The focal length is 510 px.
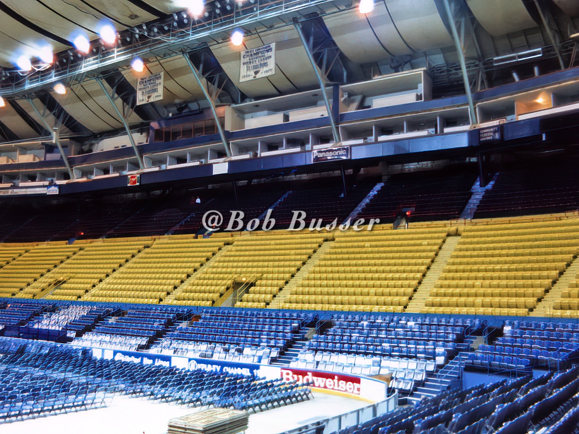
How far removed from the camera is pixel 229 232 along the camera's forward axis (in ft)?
101

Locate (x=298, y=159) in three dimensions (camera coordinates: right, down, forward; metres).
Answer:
(0.51, -3.09, 27.26)

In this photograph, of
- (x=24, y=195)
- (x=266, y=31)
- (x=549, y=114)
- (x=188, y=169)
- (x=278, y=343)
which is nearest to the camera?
(x=278, y=343)

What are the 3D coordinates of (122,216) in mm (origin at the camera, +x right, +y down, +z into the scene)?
(-12800, -48, 39136)

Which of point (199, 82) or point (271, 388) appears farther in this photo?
point (199, 82)

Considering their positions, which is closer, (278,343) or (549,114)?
(278,343)

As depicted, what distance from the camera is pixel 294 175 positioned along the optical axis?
34499mm

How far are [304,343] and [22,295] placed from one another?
19664 mm

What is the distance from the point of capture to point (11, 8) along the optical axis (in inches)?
998

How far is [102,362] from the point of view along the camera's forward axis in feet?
56.1

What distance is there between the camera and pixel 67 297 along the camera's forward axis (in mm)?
27180

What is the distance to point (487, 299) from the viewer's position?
16.8 meters

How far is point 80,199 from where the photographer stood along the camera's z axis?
137 ft

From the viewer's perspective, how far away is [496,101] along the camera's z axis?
77.0ft

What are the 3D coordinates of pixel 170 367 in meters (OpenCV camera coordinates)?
(-3.78, 4.78, 16.20)

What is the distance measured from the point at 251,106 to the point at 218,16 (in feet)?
22.4

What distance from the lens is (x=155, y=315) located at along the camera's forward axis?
22473 mm

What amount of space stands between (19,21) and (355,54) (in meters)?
17.4

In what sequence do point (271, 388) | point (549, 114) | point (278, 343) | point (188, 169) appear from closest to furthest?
1. point (271, 388)
2. point (278, 343)
3. point (549, 114)
4. point (188, 169)

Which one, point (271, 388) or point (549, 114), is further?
point (549, 114)

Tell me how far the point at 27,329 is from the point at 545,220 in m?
23.5

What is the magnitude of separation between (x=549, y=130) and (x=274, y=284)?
13.2 meters

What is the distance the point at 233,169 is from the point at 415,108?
10524 mm
